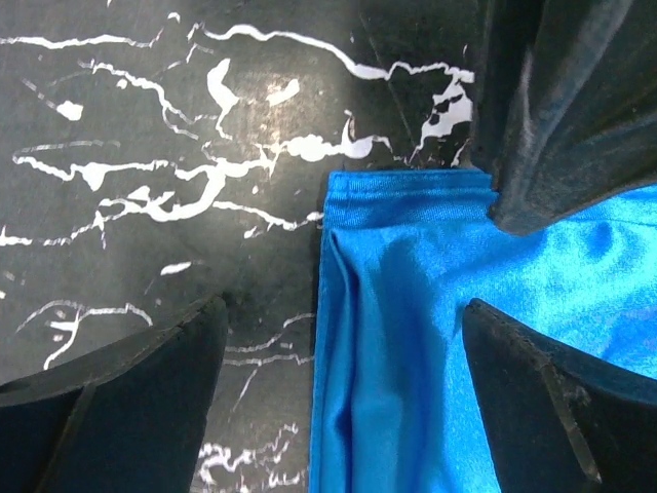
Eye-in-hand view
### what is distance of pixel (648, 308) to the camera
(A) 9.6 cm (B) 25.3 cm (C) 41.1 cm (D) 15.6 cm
(D) 15.6 cm

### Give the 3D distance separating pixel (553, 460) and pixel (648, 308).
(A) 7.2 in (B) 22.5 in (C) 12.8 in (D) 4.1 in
(D) 4.1 in

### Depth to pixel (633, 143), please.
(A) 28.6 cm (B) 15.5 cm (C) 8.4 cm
(C) 8.4 cm

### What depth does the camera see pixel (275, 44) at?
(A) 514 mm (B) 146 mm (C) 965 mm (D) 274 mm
(B) 146 mm

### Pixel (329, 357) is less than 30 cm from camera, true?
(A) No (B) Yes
(B) Yes

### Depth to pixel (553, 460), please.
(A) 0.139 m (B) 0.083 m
(B) 0.083 m

